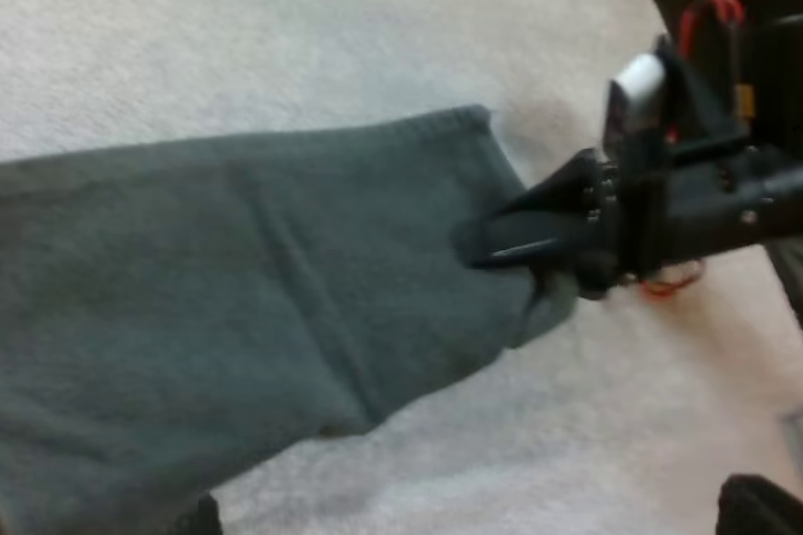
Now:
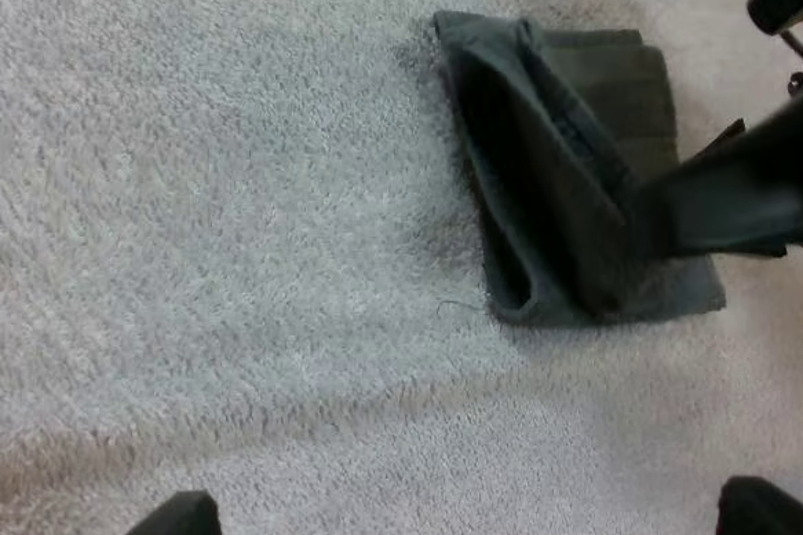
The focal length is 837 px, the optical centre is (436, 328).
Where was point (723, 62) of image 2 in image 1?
hidden
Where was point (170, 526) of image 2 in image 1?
on the gripper
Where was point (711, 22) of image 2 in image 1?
hidden
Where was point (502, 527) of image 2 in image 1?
out of view
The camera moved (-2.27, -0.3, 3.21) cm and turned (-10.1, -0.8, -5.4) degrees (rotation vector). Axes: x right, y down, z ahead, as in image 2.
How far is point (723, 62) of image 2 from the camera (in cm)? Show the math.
Same point in image 1: hidden, so can't triangulate
Depth by eye ≈ 51.8 cm
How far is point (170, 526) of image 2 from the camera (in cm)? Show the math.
Same point in image 1: it moves with the camera, so can't triangulate
Depth by eye ≈ 8.4 cm
